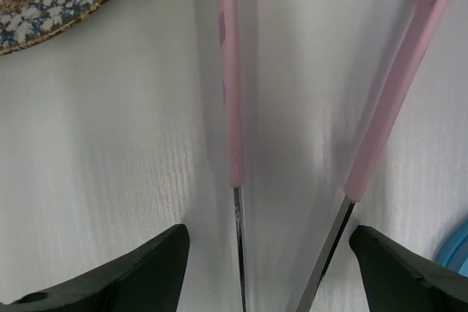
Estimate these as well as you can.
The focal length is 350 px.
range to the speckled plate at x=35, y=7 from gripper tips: 12 centimeters
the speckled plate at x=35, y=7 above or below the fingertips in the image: above
